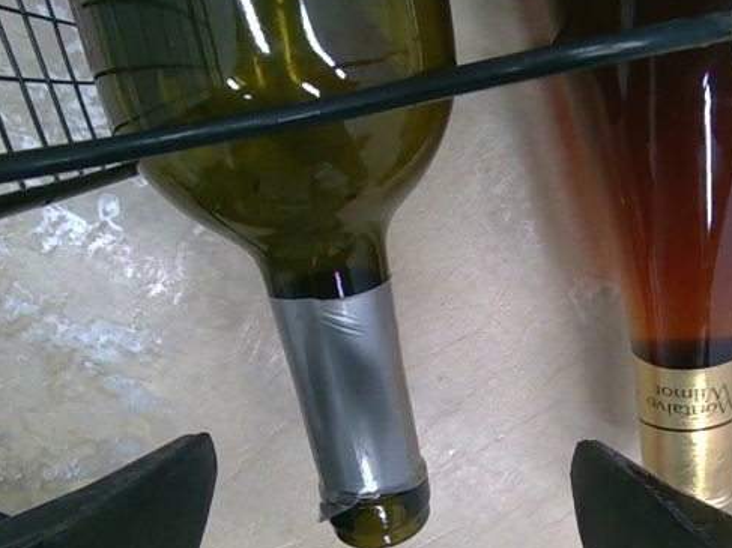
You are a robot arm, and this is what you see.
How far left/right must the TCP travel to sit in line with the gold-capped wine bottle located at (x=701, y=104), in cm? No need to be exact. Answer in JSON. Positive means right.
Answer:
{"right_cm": 7}
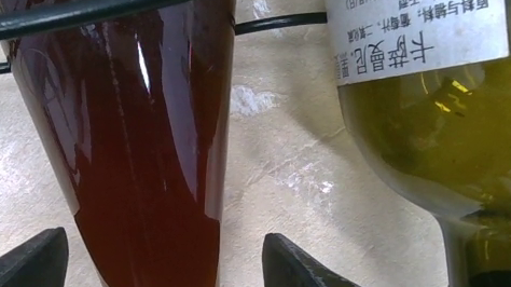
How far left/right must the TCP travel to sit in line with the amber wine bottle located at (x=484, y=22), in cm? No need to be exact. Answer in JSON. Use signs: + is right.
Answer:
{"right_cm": 6}
